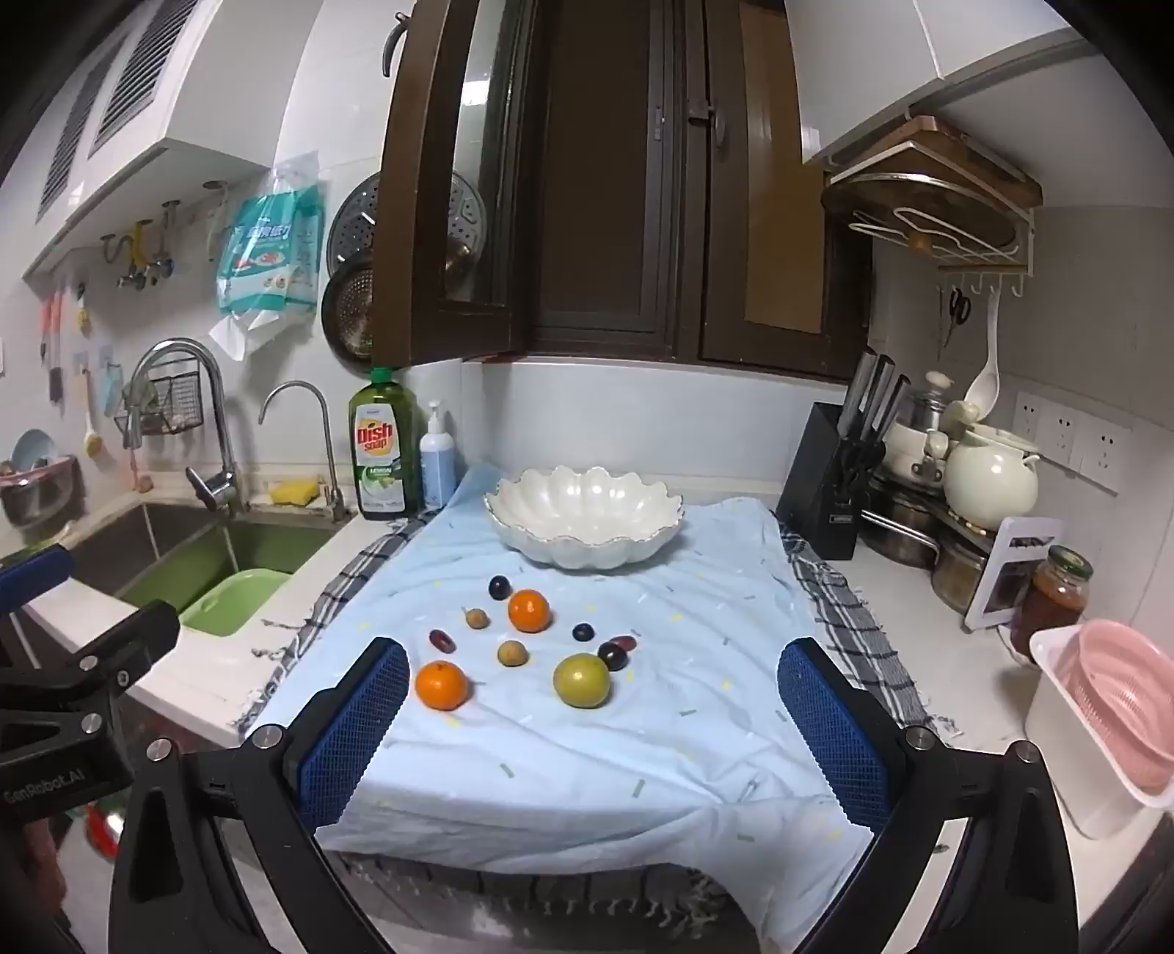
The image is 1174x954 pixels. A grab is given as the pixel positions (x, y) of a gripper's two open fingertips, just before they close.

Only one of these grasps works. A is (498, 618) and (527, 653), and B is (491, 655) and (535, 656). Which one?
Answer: B

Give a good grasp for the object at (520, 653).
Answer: [[481, 655], [544, 656]]

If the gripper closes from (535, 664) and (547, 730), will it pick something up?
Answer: No

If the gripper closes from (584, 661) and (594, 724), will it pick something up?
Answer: Yes

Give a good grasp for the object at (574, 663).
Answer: [[544, 696], [618, 685]]

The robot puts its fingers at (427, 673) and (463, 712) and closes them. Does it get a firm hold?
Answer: Yes

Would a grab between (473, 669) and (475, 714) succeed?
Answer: No

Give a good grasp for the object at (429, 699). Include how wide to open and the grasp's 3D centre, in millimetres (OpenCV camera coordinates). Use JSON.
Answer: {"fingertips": [[405, 699], [479, 686]], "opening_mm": 67, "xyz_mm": [-131, 163, 355]}

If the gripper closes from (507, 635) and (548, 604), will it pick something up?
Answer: Yes

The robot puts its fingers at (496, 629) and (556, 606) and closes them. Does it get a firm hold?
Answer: Yes

